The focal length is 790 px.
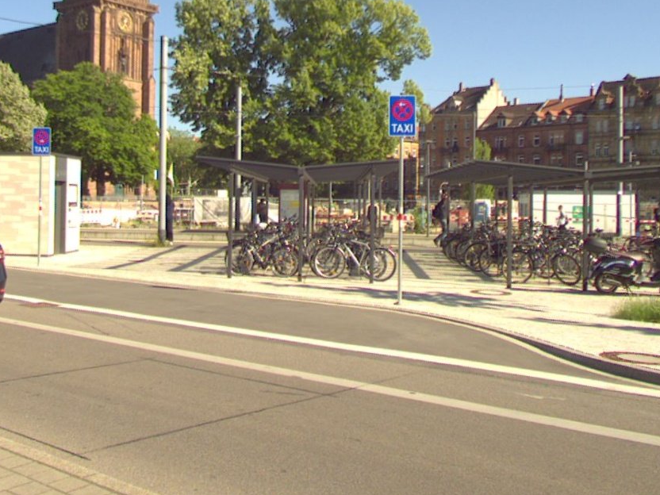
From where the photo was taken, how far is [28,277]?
1639cm

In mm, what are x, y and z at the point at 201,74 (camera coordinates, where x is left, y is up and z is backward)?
(9755, 12601, -58181)

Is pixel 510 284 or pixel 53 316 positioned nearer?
pixel 53 316

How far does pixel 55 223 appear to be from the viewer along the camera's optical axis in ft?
74.5

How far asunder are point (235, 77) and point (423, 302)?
50.8 meters

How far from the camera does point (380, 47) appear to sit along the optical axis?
56.9 m

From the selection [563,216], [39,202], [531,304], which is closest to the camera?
[531,304]

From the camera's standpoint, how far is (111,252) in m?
24.8

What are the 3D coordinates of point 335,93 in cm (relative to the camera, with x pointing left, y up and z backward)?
(-39, 1084, -5701)

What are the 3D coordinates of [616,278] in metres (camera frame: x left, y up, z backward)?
(-5.48, -0.56, -16.07)

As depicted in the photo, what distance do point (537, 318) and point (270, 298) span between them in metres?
4.21

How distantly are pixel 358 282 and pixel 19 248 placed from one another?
10096mm

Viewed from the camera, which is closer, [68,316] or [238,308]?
[68,316]

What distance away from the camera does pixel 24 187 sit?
2130 cm

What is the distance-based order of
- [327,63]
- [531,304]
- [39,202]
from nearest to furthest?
[531,304], [39,202], [327,63]

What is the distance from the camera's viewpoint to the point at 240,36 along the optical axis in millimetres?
67468

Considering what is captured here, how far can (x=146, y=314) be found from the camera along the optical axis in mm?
11265

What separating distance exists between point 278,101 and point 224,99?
5.33 meters

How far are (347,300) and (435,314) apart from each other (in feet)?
7.11

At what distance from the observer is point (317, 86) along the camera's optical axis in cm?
6119

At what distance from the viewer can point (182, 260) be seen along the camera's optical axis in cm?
2259

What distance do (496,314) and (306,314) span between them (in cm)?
284

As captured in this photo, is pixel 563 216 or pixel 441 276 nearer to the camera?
pixel 441 276
